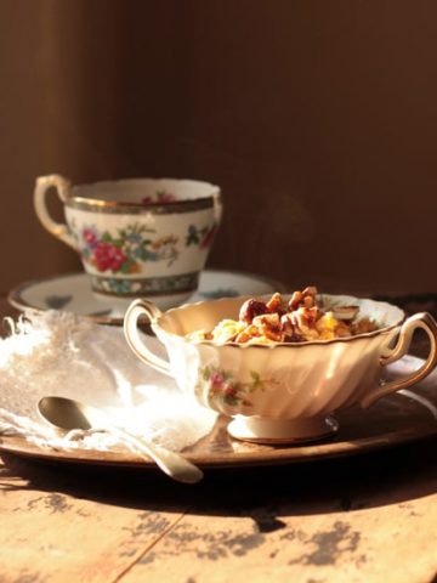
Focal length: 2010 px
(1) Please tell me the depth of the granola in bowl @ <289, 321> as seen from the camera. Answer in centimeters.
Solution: Approximately 89.9cm.
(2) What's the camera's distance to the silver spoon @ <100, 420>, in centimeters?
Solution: Roughly 90.5cm from the viewpoint.
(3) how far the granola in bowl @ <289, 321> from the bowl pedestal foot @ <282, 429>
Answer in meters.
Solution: I'd say 0.048m.
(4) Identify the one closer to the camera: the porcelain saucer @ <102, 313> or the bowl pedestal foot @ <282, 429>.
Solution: The closer one is the bowl pedestal foot.
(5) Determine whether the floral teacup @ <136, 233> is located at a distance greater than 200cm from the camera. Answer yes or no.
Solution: No.
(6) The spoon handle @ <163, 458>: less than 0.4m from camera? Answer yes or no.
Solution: No.
